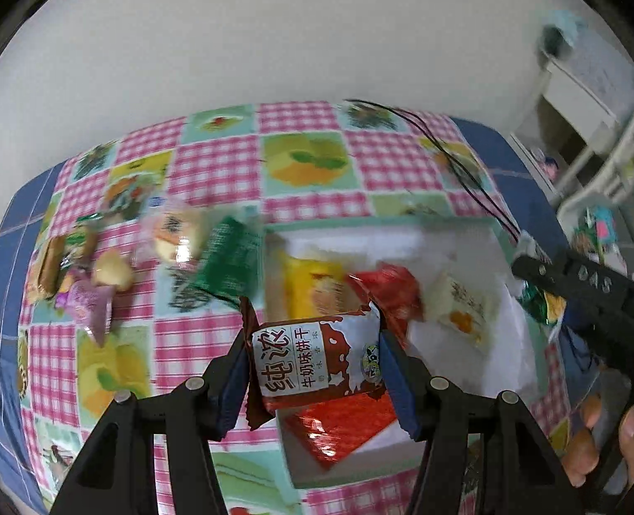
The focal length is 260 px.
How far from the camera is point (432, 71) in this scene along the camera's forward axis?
352 millimetres

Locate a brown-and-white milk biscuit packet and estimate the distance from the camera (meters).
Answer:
[316, 364], 0.102 meters

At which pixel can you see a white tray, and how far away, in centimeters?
[461,349], 21.8 centimeters

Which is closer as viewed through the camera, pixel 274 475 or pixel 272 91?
pixel 274 475

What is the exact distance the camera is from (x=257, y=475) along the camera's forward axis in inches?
6.04

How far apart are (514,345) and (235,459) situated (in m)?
0.317

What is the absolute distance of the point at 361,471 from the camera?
6.20 inches

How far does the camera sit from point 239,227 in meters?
0.223

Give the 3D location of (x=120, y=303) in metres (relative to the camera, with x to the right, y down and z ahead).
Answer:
(-0.210, 0.046, 0.210)

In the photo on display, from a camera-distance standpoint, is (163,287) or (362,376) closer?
(362,376)

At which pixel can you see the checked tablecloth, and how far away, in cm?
(216, 170), 29.2 cm

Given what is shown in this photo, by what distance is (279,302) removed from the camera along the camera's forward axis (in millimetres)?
207

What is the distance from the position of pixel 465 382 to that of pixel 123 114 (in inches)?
24.71

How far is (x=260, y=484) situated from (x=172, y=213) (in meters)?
0.255

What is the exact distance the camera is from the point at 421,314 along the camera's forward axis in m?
0.222

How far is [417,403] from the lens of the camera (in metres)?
0.064

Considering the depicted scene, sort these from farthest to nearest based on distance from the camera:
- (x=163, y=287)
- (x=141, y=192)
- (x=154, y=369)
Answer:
1. (x=141, y=192)
2. (x=163, y=287)
3. (x=154, y=369)

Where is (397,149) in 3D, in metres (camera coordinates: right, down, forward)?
(0.118, -0.161, 0.341)

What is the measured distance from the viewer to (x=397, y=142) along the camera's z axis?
0.349 m

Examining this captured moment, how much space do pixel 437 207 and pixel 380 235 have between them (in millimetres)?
105
